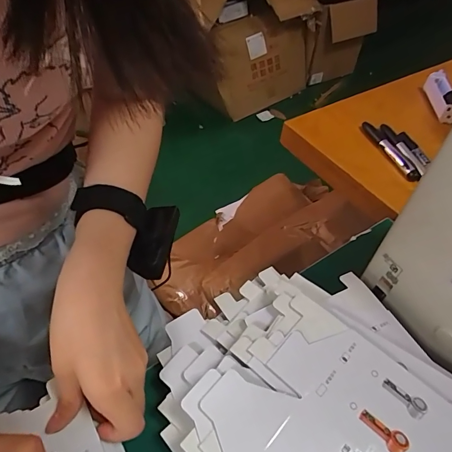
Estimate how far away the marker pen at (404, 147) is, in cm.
55.6
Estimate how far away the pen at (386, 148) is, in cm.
55.7
